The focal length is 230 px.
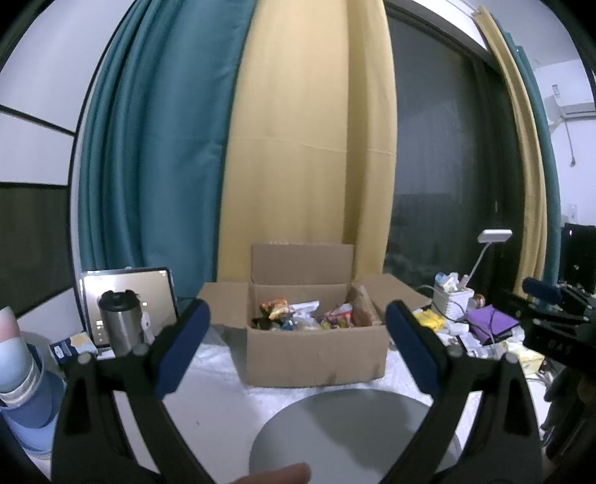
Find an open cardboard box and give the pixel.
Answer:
(317,354)

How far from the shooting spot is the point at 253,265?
0.562 m

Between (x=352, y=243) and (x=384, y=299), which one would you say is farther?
(x=352, y=243)

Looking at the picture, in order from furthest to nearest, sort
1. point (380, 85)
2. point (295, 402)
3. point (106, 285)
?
point (380, 85) → point (106, 285) → point (295, 402)

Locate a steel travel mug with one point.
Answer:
[119,322]

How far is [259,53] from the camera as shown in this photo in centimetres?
42.2

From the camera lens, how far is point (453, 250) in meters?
0.874

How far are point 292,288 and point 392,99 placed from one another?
55.8cm

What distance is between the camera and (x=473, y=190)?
0.789 metres

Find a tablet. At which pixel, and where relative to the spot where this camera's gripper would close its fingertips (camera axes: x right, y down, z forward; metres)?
(149, 294), offset (-0.350, 0.092, 0.328)

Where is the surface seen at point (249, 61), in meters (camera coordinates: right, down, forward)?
(-0.115, -0.445, 0.429)

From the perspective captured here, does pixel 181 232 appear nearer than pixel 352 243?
Yes

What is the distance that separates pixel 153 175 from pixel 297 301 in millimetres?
489

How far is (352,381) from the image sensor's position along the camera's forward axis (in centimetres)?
37.7

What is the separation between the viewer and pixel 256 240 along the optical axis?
55.2 centimetres

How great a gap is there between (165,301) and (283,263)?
31.4 centimetres

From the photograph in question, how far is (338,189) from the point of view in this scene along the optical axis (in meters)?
0.604

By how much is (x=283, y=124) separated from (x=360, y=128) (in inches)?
7.79

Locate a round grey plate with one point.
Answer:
(354, 436)

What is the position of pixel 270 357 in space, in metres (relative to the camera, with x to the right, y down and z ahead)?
(-0.043, 0.196, 0.349)

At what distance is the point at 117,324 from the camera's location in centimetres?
28.5
